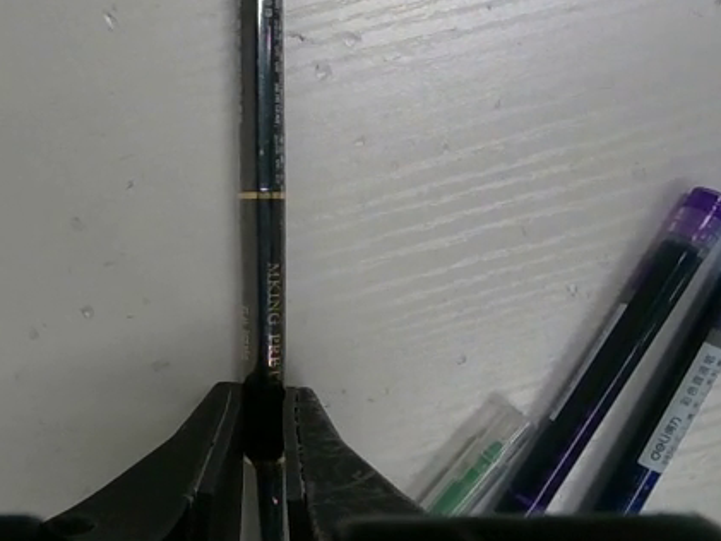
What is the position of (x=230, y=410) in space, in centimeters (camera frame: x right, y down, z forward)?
(-2.4, 2.6, 12.1)

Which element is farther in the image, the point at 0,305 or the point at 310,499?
the point at 0,305

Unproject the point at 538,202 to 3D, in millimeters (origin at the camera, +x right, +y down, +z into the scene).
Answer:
(38, -14, 150)

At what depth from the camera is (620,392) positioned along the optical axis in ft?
0.510

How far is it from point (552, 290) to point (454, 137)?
39 mm

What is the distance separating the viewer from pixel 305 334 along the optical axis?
0.147 m

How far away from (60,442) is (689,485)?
146 millimetres

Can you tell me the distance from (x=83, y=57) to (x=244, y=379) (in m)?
0.076

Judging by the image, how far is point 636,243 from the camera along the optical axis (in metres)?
0.153

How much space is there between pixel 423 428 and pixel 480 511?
24mm

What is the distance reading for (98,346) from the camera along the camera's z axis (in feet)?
0.470

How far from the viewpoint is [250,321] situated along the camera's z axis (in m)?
0.143

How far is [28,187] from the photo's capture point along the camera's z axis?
13.9 cm

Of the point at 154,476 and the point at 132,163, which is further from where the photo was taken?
the point at 132,163

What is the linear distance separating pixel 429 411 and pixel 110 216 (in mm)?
83

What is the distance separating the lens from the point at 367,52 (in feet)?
0.471

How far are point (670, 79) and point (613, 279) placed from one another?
4.3cm

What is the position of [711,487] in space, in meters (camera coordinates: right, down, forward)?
(0.081, 0.051, 0.160)

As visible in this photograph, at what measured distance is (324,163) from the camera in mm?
145

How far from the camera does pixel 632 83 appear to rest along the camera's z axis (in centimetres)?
14.9
